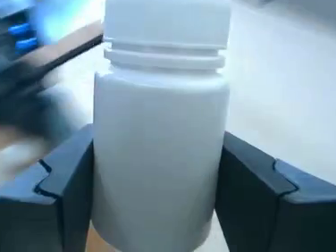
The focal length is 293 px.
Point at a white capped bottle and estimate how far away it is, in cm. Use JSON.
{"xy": [162, 145], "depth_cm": 7.5}
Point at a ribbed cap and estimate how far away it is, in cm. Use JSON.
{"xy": [167, 20], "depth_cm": 7.2}
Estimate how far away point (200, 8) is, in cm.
7.2
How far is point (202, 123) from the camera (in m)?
0.076
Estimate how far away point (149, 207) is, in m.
0.079
